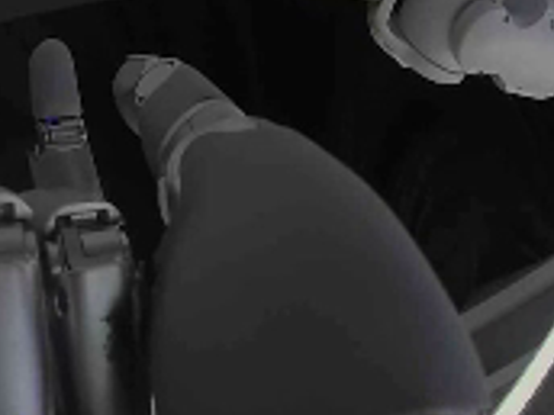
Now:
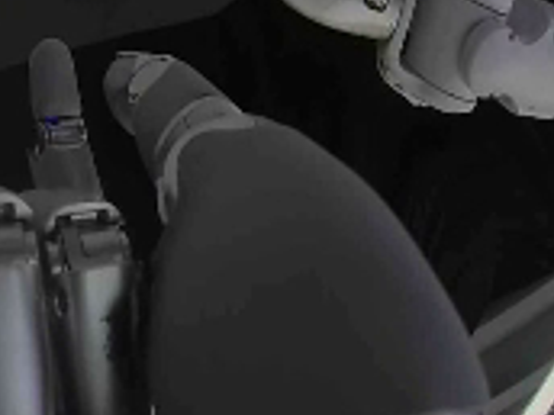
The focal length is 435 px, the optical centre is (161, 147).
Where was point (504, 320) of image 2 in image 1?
[488, 306]
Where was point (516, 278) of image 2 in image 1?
[501, 265]
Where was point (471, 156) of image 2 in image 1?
[459, 139]
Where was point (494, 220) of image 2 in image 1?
[480, 205]
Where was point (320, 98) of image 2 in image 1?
[308, 73]
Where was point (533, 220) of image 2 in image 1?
[519, 207]
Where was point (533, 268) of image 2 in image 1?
[518, 256]
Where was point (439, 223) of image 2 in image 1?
[426, 206]
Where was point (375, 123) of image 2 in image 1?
[363, 102]
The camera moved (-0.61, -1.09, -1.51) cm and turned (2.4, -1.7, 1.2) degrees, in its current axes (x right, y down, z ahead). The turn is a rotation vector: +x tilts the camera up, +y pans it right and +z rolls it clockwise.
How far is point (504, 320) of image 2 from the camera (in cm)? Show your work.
In image 1: (488, 306)
Lens distortion: too large to triangulate
Depth ≈ 212.3 cm
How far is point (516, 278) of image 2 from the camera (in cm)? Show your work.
In image 1: (501, 265)
Lens distortion: too large to triangulate
Depth ≈ 117.0 cm
